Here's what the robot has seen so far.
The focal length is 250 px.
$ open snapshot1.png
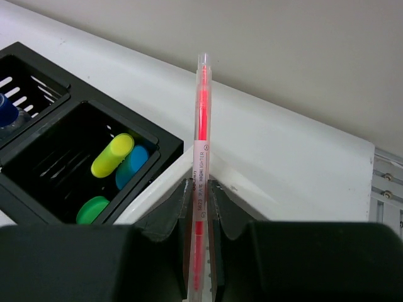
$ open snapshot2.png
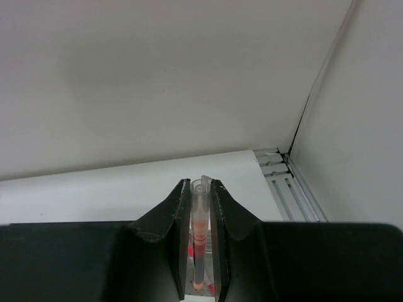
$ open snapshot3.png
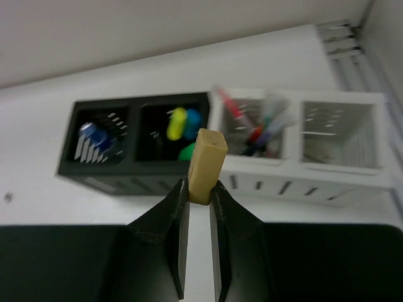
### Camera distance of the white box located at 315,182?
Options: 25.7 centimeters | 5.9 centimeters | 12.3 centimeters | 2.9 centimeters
25.7 centimeters

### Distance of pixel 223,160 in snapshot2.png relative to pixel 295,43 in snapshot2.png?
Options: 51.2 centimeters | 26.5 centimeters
26.5 centimeters

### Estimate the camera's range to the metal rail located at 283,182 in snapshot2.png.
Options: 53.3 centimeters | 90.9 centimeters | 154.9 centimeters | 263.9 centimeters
53.3 centimeters

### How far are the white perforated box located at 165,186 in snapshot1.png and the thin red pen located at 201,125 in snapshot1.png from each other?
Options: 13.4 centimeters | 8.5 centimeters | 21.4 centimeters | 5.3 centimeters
5.3 centimeters

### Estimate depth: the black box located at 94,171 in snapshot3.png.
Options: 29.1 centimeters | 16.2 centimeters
29.1 centimeters

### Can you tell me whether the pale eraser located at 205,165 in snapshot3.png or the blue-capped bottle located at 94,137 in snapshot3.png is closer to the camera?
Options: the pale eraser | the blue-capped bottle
the pale eraser

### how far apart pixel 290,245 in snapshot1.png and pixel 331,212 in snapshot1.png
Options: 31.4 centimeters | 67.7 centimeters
31.4 centimeters

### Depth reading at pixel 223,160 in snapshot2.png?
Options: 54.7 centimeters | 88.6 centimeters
54.7 centimeters

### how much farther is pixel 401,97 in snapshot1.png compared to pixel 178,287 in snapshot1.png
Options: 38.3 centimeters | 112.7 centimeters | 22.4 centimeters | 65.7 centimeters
22.4 centimeters

